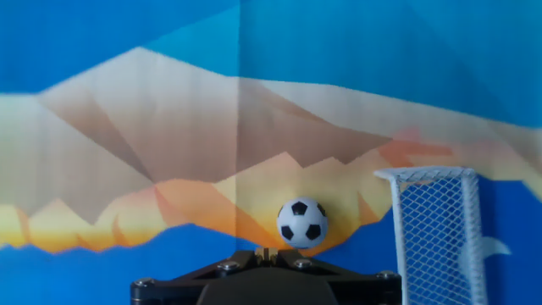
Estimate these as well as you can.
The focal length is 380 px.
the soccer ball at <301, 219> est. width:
0.033 meters
